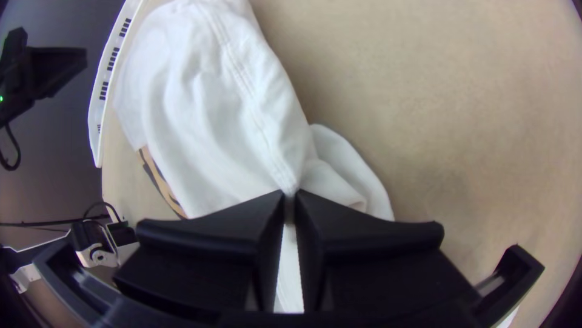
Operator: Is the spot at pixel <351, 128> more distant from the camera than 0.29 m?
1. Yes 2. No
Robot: 2.
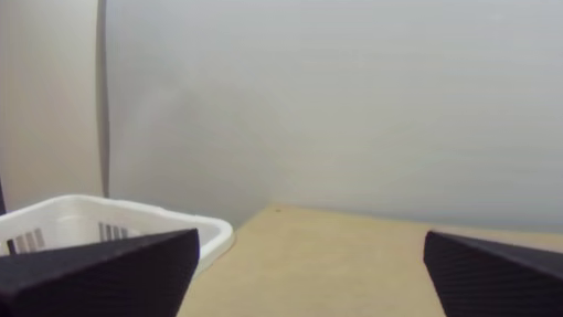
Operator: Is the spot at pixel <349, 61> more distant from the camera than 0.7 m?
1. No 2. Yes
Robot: 1.
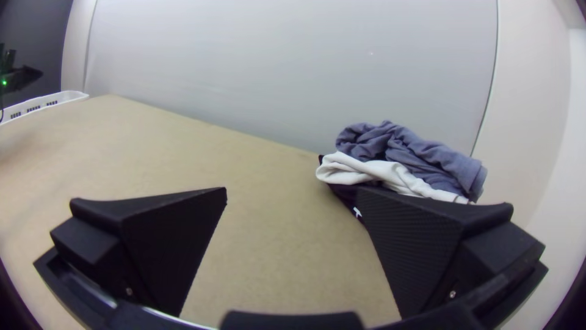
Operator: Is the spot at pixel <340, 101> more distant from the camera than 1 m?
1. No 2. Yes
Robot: 1.
